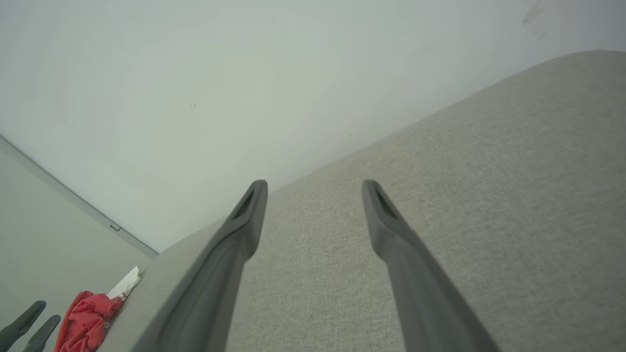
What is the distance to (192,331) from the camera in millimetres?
53

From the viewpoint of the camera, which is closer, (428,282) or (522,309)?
(428,282)

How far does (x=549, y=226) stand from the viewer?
0.580 feet

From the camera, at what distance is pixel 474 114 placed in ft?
1.11

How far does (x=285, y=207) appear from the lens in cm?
43.0

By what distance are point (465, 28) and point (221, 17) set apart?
1.692ft

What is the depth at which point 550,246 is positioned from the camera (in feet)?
0.55

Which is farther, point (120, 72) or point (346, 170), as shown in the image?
point (120, 72)

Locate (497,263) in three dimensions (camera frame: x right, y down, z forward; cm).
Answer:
(14.3, 7.0, 17.9)

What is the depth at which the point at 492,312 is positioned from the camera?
0.16 meters

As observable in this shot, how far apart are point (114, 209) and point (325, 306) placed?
1.02m

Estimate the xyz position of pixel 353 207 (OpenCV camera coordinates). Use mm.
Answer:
(56, 46, 317)

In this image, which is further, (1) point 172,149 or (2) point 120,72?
(1) point 172,149

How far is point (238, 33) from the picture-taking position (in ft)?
1.73

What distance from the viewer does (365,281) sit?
22.6cm

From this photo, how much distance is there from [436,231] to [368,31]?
0.45 meters

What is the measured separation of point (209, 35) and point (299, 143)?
1.071 ft

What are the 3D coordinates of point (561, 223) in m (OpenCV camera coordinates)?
(0.192, 0.039, 0.174)

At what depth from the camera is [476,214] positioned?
0.708 feet

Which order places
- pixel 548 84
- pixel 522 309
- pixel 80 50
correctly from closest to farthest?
pixel 522 309
pixel 548 84
pixel 80 50

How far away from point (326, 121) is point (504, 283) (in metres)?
0.51

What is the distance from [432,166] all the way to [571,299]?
17.9 cm

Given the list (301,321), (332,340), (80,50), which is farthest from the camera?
(80,50)
